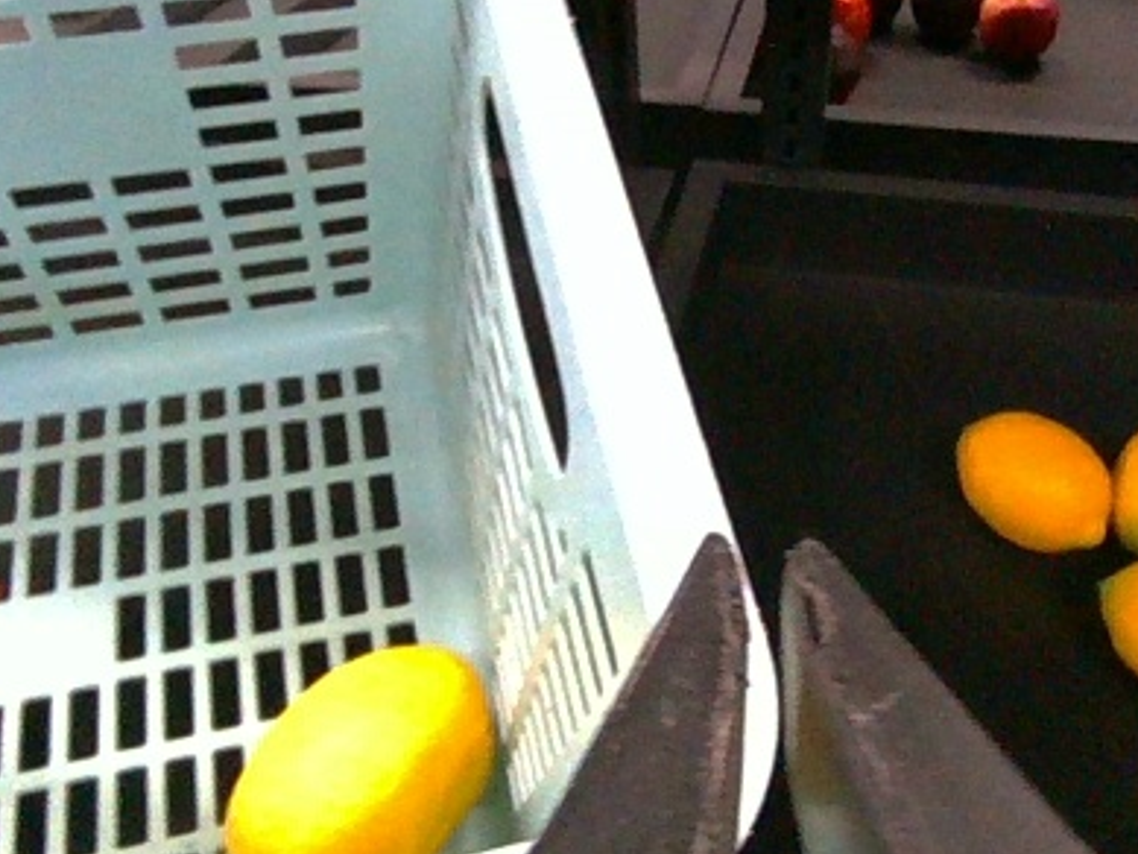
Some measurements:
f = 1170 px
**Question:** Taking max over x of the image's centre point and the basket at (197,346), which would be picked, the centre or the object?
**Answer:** the centre

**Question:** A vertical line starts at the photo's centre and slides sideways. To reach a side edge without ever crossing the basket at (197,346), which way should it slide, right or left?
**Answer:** right

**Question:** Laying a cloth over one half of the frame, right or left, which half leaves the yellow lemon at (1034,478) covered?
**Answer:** right

